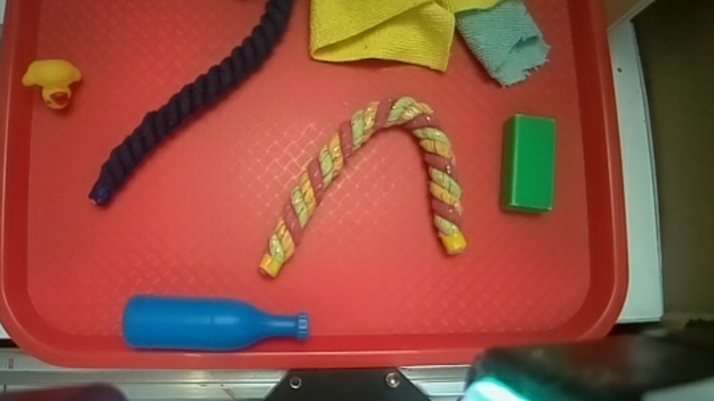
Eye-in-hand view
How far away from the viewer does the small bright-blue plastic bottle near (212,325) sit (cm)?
From where the picture was taken, the small bright-blue plastic bottle near (212,325) is about 24.7 centimetres away.
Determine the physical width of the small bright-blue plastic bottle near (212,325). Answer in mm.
The true width of the small bright-blue plastic bottle near (212,325) is 30 millimetres.
